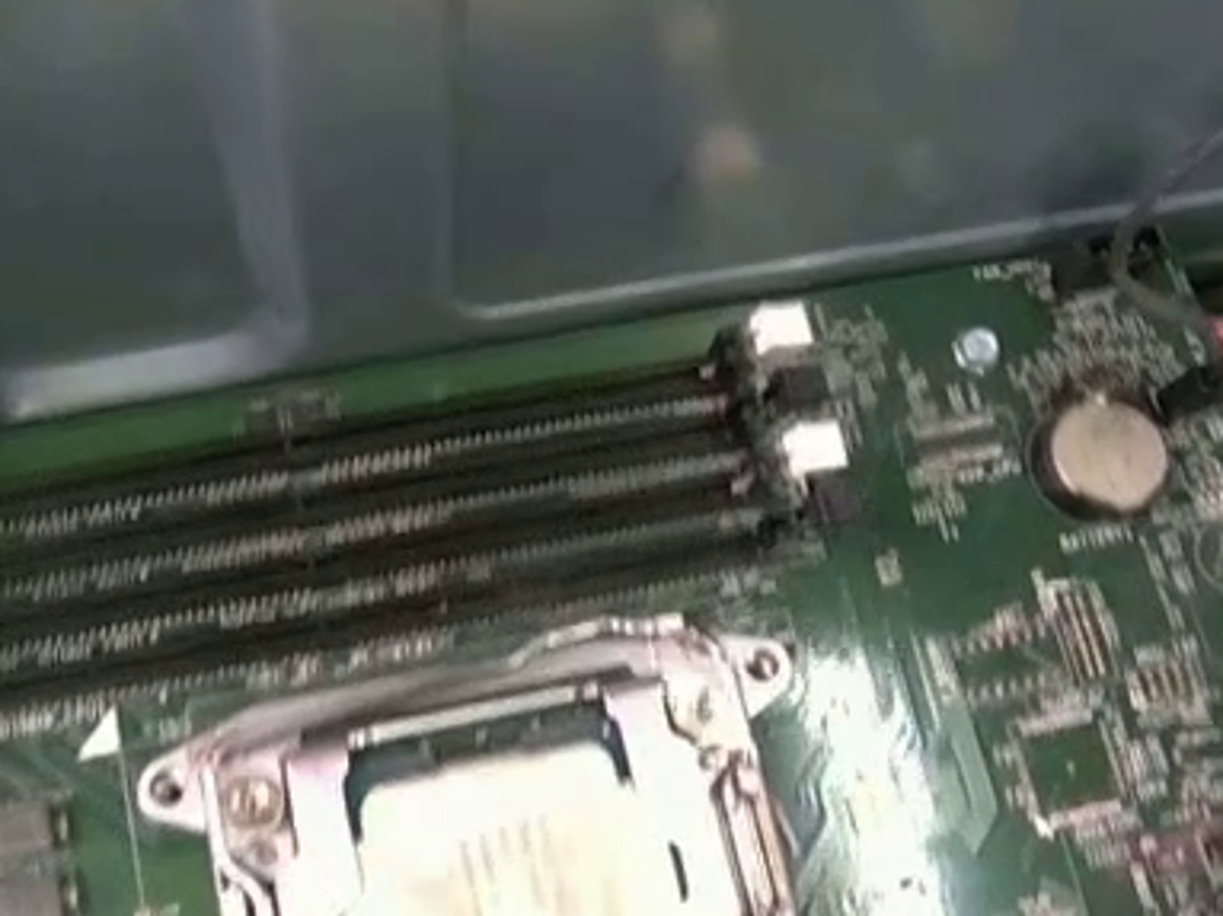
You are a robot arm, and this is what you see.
Input: How far from the camera would you say the cpu cover is? I need it in centimetres.
Output: 19
Input: How about the coin battery, does it exceed 4 centimeters across?
Output: No.
Input: The coin battery at (x=1100, y=451) from the cpu cover at (x=244, y=802), distance? I need it in centimetres.
Output: 15
